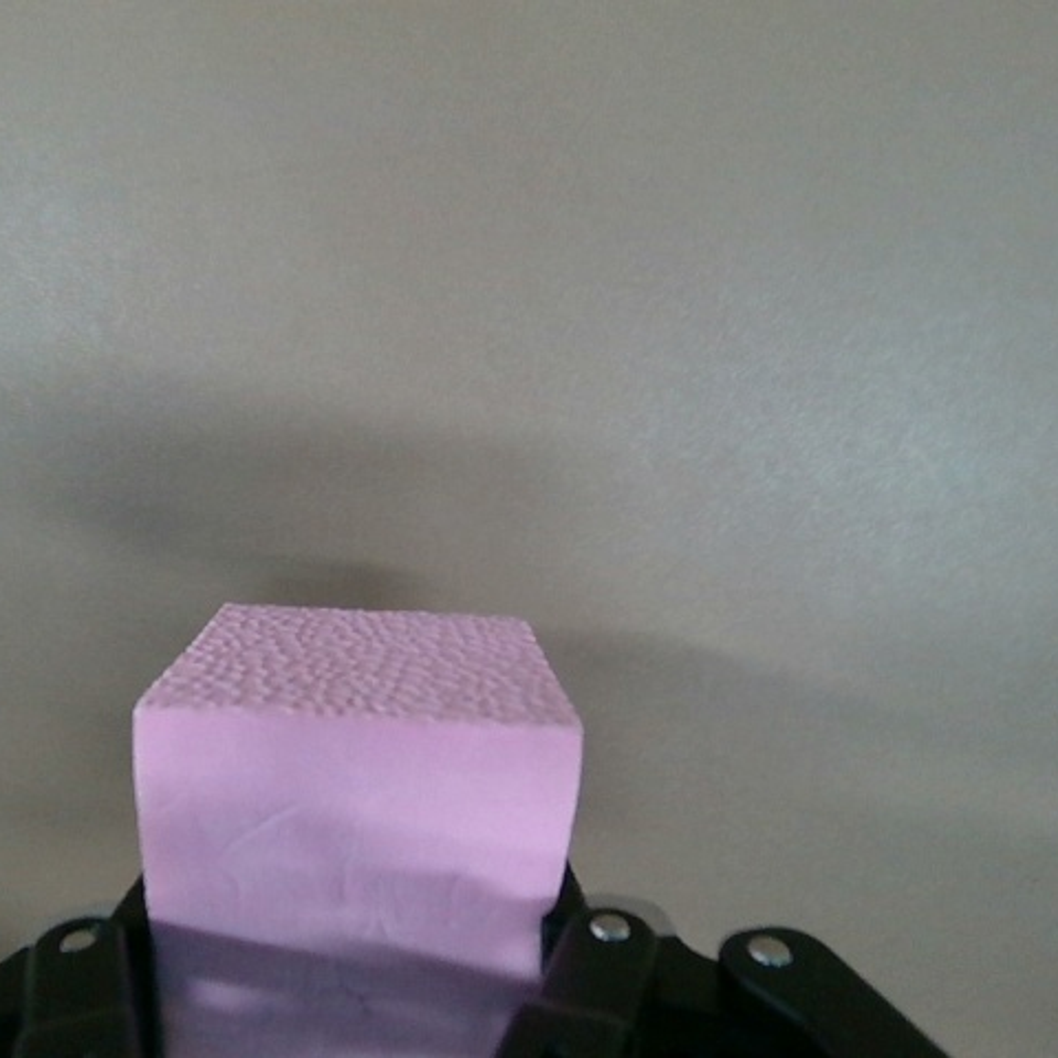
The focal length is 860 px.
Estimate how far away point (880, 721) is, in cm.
22.6
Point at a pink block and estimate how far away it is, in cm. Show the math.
Position in the image: (360, 776)
Endpoints: (142, 832), (569, 832)
Span in the image = 569 - 142 = 427 px
Actual span ~ 5.7 cm
Distance from the camera = focal length * actual span / span in the image = 860 * 5.7 / 427 = 11.5 cm
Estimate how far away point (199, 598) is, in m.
0.246
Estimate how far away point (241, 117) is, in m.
0.232
